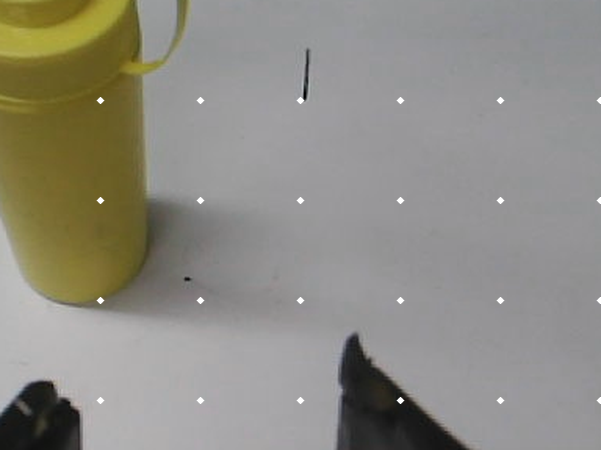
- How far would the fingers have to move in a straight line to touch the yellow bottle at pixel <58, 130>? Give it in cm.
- 14.5 centimetres
